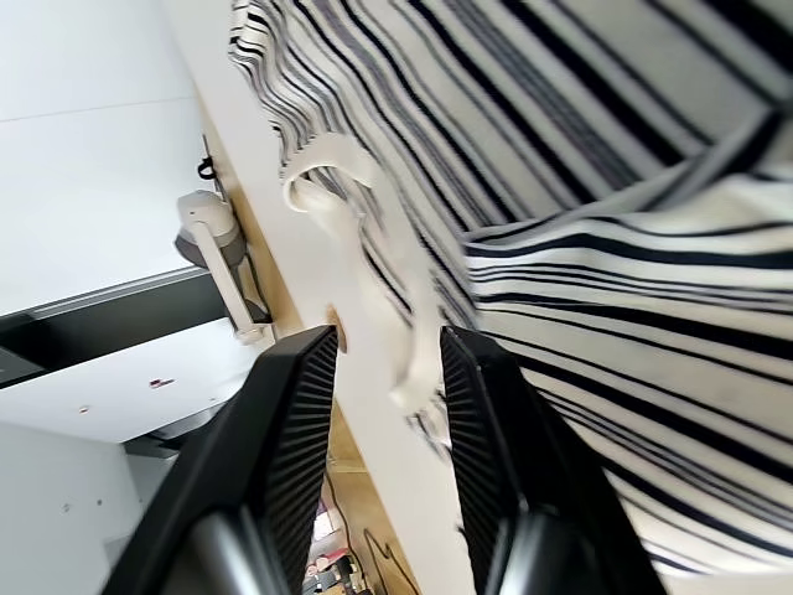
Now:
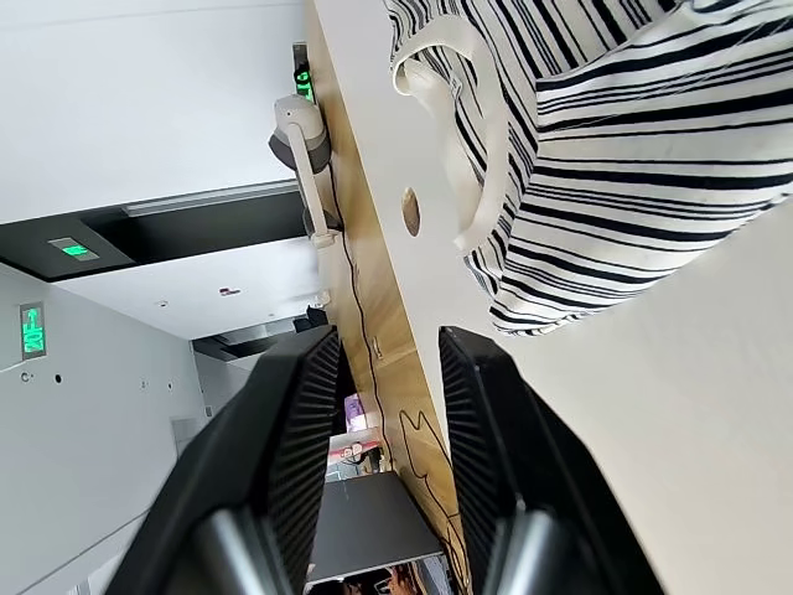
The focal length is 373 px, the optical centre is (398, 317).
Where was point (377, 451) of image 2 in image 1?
[346, 561]
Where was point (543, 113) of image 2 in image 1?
[479, 281]
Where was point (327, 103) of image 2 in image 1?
[235, 196]
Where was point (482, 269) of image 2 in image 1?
[433, 439]
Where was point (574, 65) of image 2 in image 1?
[510, 218]
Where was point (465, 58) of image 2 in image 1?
[363, 185]
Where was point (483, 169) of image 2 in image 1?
[409, 313]
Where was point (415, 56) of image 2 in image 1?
[306, 175]
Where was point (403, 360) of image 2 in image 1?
[357, 475]
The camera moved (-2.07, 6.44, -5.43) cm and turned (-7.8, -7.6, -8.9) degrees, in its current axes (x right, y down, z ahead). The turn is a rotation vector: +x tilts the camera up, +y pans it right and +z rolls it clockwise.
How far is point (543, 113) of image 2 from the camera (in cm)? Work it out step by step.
Match in image 1: (479, 281)
Lens distortion: small
Corrected for the turn = (479, 281) rotated by (7.8, 7.6, 8.9) degrees = (544, 244)
Shift in y = 244 - 113 = 131 px
Pixels from centre = 244 - 317 = -73 px
Depth = (focal length · move down - pixels from centre · move ahead) / shift = (373 · 6.44 - (-73) · (-5.43)) / 131 = (2402.12 - 396.39) / 131 = 2005.73 / 131 = 15.3 cm
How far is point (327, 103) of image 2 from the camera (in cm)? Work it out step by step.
Match in image 1: (235, 196)
Lens distortion: small
Corrected for the turn = (235, 196) rotated by (7.8, 7.6, 8.9) degrees = (308, 123)
Shift in y = 123 - 103 = 20 px
Pixels from centre = 123 - 317 = -194 px
Depth = (focal length · move down - pixels from centre · move ahead) / shift = (373 · 6.44 - (-194) · (-5.43)) / 20 = (2402.12 - 1053.42) / 20 = 1348.7 / 20 = 67.4 cm
